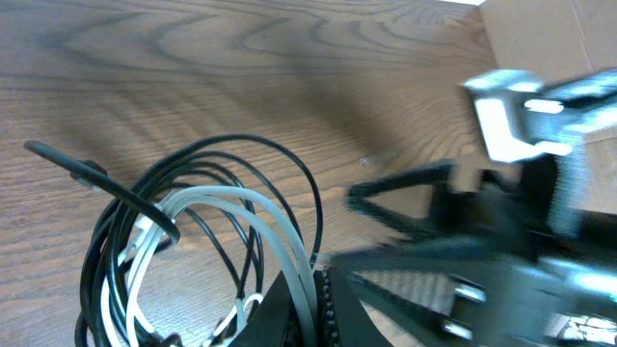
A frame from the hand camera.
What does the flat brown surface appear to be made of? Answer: Wood or a wood-look material
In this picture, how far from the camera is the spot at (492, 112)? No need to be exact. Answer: Roughly 140 millimetres.
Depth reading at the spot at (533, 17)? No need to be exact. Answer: Roughly 719 millimetres.
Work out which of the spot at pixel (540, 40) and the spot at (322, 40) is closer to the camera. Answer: The spot at (322, 40).
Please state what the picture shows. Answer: The picture shows black and white cables on a brown wood-grained surface, with dark, blurred gripper parts in the foreground.
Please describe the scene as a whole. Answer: A bundle of looped black and white cables rests on a brown surface with visible wood grain. Dark mechanical parts, some of them blurred, extend into view from the right and the bottom. A plain, light brown surface is partly visible in the upper right corner.
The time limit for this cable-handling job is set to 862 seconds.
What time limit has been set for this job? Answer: The time limit for this job is 862 seconds.
